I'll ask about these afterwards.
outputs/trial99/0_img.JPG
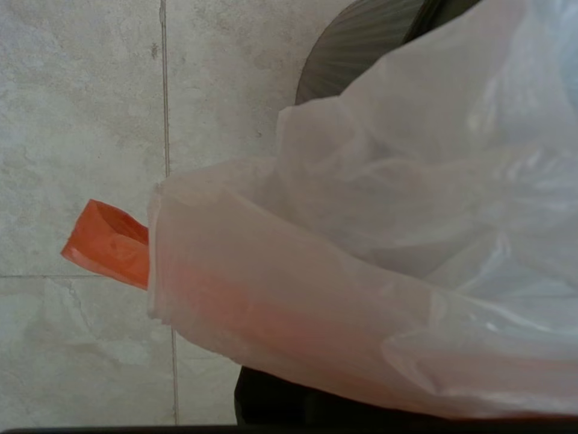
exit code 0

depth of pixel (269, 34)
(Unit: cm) Approximately 29.6 centimeters.
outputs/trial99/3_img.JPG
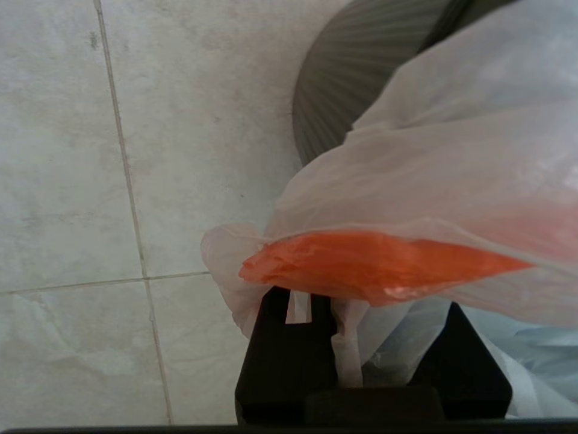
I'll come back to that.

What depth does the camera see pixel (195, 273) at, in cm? Approximately 36.0 centimeters.
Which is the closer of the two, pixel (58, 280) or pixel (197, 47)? Going with pixel (197, 47).
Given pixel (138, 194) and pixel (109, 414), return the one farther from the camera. Pixel (109, 414) is deeper.
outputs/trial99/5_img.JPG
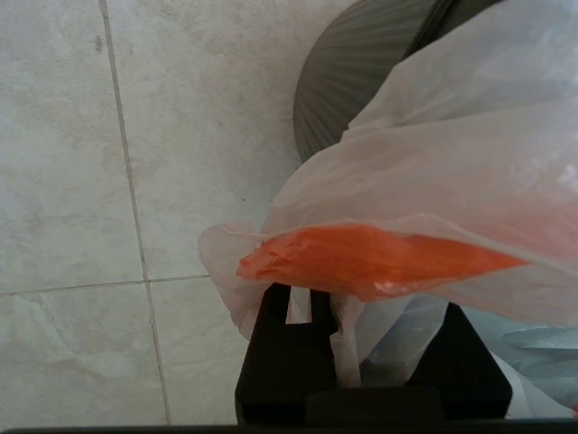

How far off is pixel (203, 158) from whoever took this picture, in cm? The camera is 32.4 centimeters from pixel (203, 158).
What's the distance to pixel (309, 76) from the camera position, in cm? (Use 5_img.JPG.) Estimated at 29.4 centimeters.
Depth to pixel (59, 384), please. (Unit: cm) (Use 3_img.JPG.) Its depth is about 38.2 centimeters.
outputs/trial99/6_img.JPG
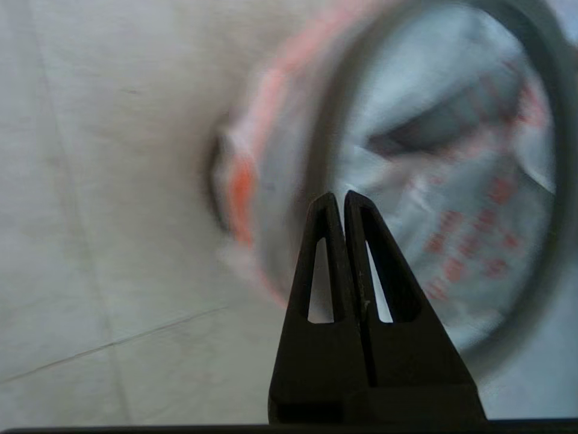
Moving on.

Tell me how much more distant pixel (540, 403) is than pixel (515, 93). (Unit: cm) About 61.9 centimeters further away.
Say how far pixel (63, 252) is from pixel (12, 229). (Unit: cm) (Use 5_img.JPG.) 4.0 centimeters or so.
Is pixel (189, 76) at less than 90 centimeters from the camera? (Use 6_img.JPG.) Yes.
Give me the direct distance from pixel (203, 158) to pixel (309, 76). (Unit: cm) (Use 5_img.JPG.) 10.7 centimeters or so.
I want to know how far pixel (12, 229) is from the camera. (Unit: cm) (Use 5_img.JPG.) 32.0 centimeters or so.
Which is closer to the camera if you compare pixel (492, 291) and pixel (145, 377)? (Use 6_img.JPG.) Pixel (492, 291) sits closer.
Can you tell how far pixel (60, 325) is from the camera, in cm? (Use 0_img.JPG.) Maybe 37.6 centimeters.
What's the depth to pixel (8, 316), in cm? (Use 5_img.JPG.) Around 34.6 centimeters.
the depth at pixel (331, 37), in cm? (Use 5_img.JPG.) 27.9 centimeters or so.
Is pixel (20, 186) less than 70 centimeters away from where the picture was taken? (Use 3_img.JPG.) Yes.
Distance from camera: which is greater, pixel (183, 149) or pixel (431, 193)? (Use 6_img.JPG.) pixel (183, 149)
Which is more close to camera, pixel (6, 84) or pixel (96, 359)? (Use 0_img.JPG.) Pixel (6, 84).
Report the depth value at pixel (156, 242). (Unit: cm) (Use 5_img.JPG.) That's 34.3 centimeters.
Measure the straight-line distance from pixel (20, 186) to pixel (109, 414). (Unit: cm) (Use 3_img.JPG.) Best guess: 24.7 centimeters.
